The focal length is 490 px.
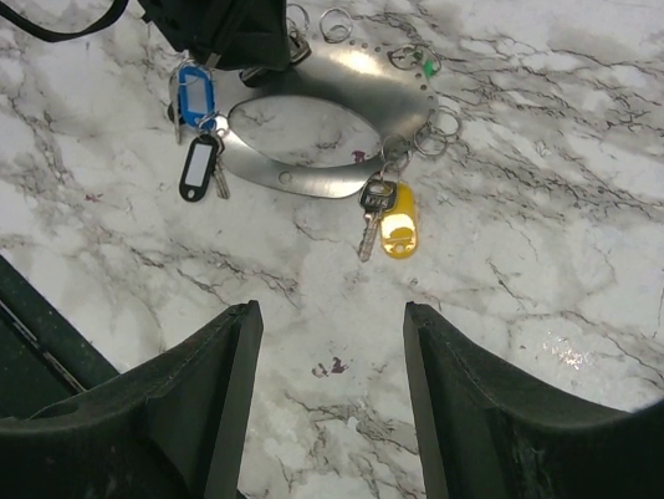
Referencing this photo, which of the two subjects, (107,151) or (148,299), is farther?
(107,151)

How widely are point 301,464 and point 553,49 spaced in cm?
30.5

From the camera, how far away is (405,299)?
29.2 cm

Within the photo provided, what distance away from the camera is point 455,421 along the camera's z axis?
0.265ft

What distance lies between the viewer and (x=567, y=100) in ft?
0.988

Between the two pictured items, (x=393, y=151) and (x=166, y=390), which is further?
(x=393, y=151)

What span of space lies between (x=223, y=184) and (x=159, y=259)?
67mm

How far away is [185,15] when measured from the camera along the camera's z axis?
25.6 cm

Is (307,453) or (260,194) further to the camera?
(260,194)

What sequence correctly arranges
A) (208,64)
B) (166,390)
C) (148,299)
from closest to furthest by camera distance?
(166,390), (208,64), (148,299)

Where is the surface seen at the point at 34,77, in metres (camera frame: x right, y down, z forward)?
(-0.246, -0.142, 0.408)

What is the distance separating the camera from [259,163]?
0.338 meters

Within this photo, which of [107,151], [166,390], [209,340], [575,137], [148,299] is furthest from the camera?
[107,151]

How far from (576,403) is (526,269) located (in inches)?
8.82

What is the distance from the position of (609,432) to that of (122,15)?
463mm

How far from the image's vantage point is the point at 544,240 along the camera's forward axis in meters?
0.283

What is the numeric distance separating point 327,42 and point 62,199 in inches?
8.99

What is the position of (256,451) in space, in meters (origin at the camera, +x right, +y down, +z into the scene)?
(-0.045, 0.120, 0.290)

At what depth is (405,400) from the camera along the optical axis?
0.278 m

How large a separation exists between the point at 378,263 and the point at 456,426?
0.733 feet

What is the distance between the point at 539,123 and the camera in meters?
0.302

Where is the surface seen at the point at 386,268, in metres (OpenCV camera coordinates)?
(0.033, 0.012, 0.300)

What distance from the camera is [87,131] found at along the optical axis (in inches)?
14.98
